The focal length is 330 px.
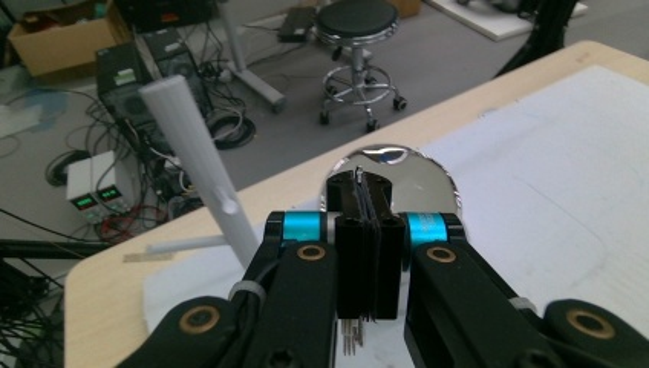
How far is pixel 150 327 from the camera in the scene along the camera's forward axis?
13.10 inches

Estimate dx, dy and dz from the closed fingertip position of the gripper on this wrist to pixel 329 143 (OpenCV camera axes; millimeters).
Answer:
(20, -185, 1385)

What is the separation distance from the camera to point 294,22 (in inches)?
88.78

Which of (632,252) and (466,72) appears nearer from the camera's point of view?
(632,252)

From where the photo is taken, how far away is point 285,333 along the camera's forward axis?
0.169 ft

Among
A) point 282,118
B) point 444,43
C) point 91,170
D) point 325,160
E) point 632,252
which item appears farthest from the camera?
point 444,43

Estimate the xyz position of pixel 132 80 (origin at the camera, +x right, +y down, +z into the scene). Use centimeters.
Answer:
(-72.9, -39.1, 125.7)

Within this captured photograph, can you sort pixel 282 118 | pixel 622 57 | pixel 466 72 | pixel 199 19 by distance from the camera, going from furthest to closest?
pixel 199 19 → pixel 466 72 → pixel 282 118 → pixel 622 57

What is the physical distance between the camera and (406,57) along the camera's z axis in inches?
77.51

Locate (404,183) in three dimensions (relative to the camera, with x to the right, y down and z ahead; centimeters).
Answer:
(8.6, 0.0, 34.7)

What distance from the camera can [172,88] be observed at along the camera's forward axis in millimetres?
145

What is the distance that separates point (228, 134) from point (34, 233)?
857 mm

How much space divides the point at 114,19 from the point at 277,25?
1029 millimetres

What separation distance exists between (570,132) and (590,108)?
7.7 cm

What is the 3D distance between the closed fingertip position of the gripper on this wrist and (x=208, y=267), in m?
0.311

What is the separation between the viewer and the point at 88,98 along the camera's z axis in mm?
1881

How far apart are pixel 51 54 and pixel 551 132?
239.7 cm

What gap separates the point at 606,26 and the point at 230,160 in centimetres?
241.0

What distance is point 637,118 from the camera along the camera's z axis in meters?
0.487

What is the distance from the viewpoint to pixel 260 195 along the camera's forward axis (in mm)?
464

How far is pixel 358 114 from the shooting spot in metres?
1.626

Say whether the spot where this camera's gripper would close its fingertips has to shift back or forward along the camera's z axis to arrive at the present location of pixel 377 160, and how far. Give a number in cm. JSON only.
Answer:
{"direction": "forward", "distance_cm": 19.0}

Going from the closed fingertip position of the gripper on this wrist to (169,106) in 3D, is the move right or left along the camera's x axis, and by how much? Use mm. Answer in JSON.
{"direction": "left", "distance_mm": 80}

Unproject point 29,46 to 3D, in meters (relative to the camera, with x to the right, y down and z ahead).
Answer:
(-1.597, -0.741, 1.793)

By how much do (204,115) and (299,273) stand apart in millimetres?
1707

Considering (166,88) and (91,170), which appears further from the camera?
(91,170)
